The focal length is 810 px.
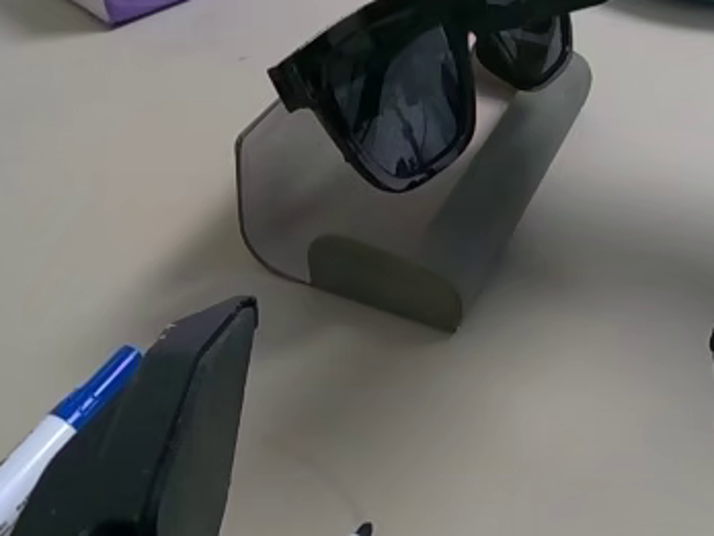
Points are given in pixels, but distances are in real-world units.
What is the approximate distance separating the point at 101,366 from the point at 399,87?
13.5 centimetres

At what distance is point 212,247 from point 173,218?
25 millimetres

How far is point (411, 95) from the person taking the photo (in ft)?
0.829

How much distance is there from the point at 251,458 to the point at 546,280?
12.6 centimetres

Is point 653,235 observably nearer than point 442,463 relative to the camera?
No

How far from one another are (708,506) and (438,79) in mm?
155

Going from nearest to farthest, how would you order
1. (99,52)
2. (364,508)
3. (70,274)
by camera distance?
(364,508)
(70,274)
(99,52)

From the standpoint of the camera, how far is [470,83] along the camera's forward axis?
269 mm

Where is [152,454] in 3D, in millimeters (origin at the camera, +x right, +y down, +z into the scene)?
(-22, 20, 86)

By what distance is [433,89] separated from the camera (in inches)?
10.20

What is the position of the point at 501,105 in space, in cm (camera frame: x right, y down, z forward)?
(6.7, -7.5, 37.4)

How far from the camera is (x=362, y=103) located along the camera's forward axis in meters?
0.240

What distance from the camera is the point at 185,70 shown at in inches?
16.05

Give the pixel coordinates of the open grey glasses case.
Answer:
(419, 222)

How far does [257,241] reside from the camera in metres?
0.306

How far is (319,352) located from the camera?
277 mm

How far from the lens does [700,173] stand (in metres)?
0.337
